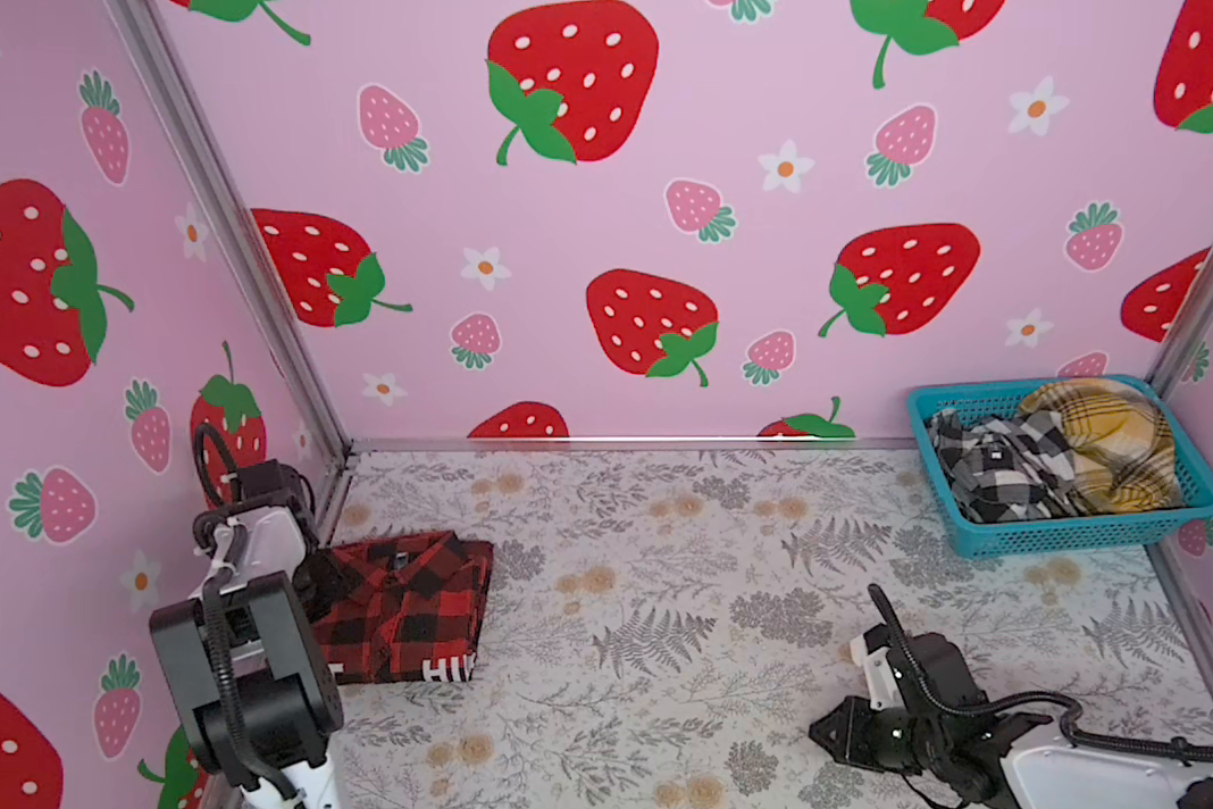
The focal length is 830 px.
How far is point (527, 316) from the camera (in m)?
1.106
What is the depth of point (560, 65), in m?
0.871
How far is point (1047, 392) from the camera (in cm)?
116.0
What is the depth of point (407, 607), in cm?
100.2
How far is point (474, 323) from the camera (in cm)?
111.1
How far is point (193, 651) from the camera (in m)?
0.575
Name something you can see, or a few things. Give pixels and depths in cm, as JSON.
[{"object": "teal plastic basket", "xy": [1040, 464], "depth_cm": 109.0}, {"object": "yellow plaid shirt", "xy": [1121, 452], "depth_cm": 108.6}, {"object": "black white plaid shirt", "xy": [998, 469], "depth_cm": 106.4}]
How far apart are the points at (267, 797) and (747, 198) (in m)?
0.793
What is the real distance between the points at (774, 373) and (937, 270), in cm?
25.5
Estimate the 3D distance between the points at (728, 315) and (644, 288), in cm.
11.7
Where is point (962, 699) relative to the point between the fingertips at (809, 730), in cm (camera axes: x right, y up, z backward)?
10.8, 7.3, 18.5
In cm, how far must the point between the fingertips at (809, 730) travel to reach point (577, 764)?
26.0
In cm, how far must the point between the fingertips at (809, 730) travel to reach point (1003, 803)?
27.0
